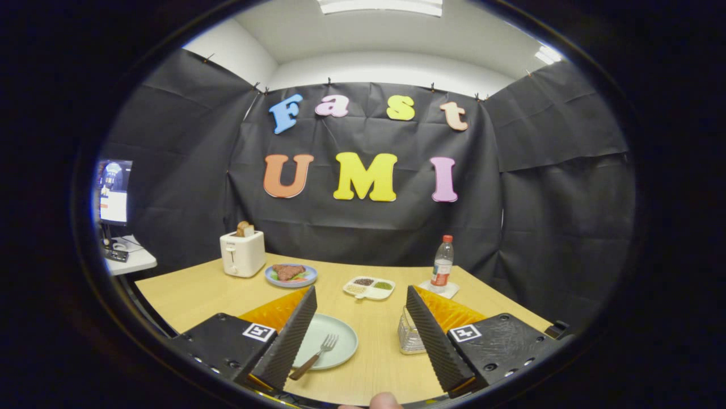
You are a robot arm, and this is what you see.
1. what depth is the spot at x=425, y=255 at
It's 96.5 cm away.
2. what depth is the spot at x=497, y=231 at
It's 93.8 cm away.
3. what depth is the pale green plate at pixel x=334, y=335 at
It's 28.8 cm away.
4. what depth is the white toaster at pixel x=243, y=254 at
It's 49.6 cm away.
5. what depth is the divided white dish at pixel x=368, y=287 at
It's 55.9 cm away.
